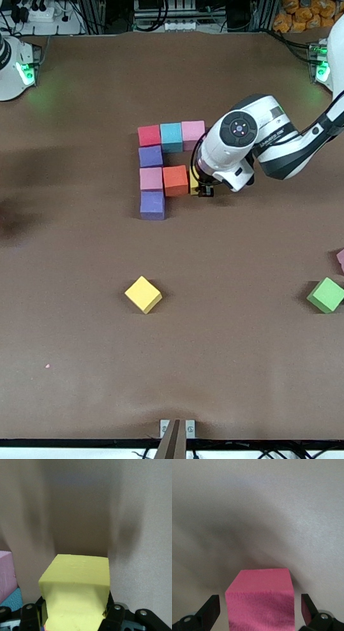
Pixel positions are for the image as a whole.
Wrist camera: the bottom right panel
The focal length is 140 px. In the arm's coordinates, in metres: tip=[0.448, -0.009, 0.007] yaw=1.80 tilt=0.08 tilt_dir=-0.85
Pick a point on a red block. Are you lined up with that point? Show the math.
Red block: pixel (261, 603)
Spot straight below the gripper: (260, 596)
Offset right in the picture ≈ 0.006 m
Offset up in the picture ≈ 0.019 m (as if seen from straight overhead; perspective puts the point's pixel below the landing spot)
Picture right, in the arm's axes = (cos(yaw), sin(yaw)) = (cos(1.80), sin(1.80)) = (-0.227, 0.974)
Picture up, in the arm's axes = (-sin(yaw), cos(yaw)) = (-0.974, -0.227)
Move = offset right * picture right + offset up * picture up = 0.006 * (-0.227, 0.974) + 0.019 * (-0.974, -0.227) = (-0.020, 0.002) m
Goal = tip + move = (0.448, -0.009) + (-0.020, 0.002) = (0.428, -0.007) m
Distance to move = sqrt((-0.020)^2 + 0.002^2) = 0.02010 m
Lined up (within 0.02 m)? 0.02010 >= 0.02, so no
